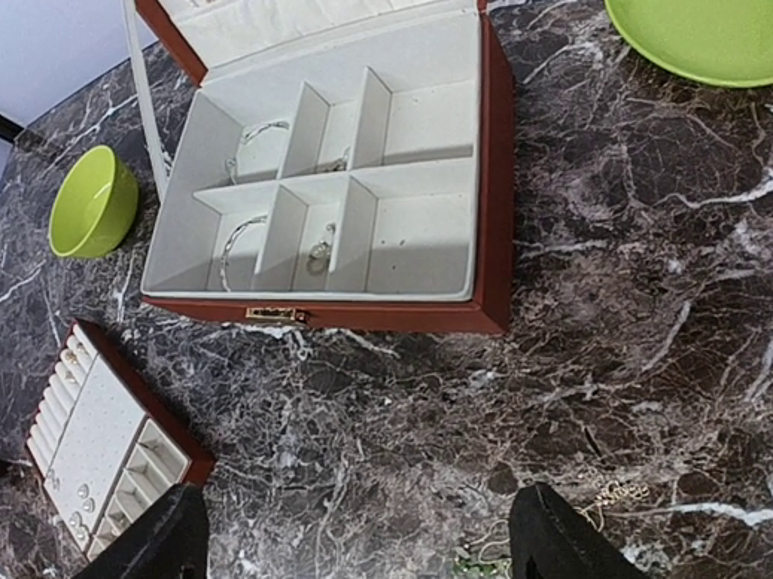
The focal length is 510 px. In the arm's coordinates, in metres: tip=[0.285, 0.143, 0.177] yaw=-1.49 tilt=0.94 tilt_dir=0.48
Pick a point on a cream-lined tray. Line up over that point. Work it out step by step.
Cream-lined tray: pixel (107, 447)
Where the gripper would land: (518, 472)
Error right in the image ≈ -0.302 m
Error up in the image ≈ 0.007 m
Image right, in the arm's axes = (cos(yaw), sin(yaw)) = (cos(-1.49), sin(-1.49)) = (0.081, -0.997)
Image up, in the arm's axes = (-sin(yaw), cos(yaw)) = (0.997, 0.081)
Move = error right * image right + error up * image up = -0.302 * (0.081, -0.997) + 0.007 * (0.997, 0.081) = (-0.017, 0.302) m
Target = tip + move = (0.285, 0.143) + (-0.017, 0.302) = (0.268, 0.445) m
Distance to move = sqrt((-0.017)^2 + 0.302^2) = 0.302 m
Already lined up (within 0.02 m)? 0.302 >= 0.02, so no
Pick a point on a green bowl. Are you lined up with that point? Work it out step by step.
Green bowl: pixel (88, 238)
Where the gripper would land: (518, 472)
Error right in the image ≈ -0.330 m
Error up in the image ≈ 0.181 m
Image right, in the arm's axes = (cos(yaw), sin(yaw)) = (cos(-1.49), sin(-1.49)) = (0.081, -0.997)
Image up, in the arm's axes = (-sin(yaw), cos(yaw)) = (0.997, 0.081)
Move = error right * image right + error up * image up = -0.330 * (0.081, -0.997) + 0.181 * (0.997, 0.081) = (0.154, 0.344) m
Target = tip + move = (0.285, 0.143) + (0.154, 0.344) = (0.439, 0.487) m
Distance to move = sqrt(0.154^2 + 0.344^2) = 0.377 m
Lined up (within 0.02 m)? 0.377 >= 0.02, so no
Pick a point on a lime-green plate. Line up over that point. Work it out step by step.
Lime-green plate: pixel (714, 0)
Where the gripper would land: (518, 472)
Error right in the image ≈ 0.176 m
Error up in the image ≈ 0.258 m
Image right, in the arm's axes = (cos(yaw), sin(yaw)) = (cos(-1.49), sin(-1.49)) = (0.081, -0.997)
Image up, in the arm's axes = (-sin(yaw), cos(yaw)) = (0.997, 0.081)
Move = error right * image right + error up * image up = 0.176 * (0.081, -0.997) + 0.258 * (0.997, 0.081) = (0.271, -0.155) m
Target = tip + move = (0.285, 0.143) + (0.271, -0.155) = (0.556, -0.012) m
Distance to move = sqrt(0.271^2 + (-0.155)^2) = 0.312 m
Already lined up (within 0.02 m)? 0.312 >= 0.02, so no
